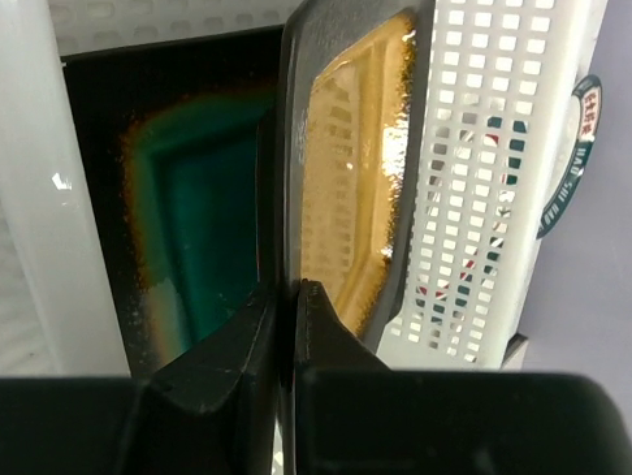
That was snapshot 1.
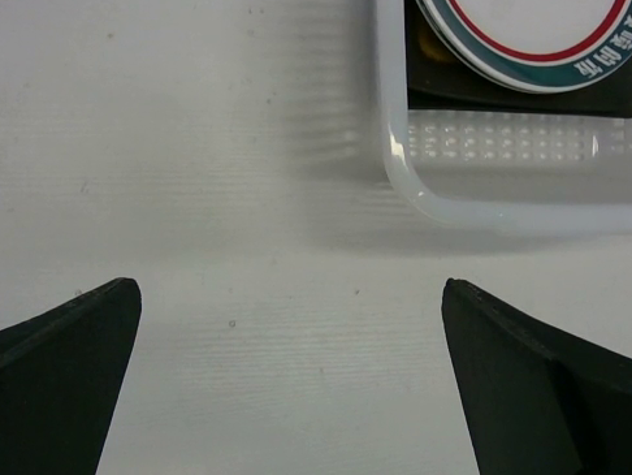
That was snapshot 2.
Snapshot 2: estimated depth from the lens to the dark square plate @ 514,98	33 cm
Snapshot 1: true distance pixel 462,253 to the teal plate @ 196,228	18 cm
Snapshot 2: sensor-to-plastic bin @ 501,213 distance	25 cm
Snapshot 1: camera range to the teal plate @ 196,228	21 cm
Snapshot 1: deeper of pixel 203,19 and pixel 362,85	Pixel 362,85
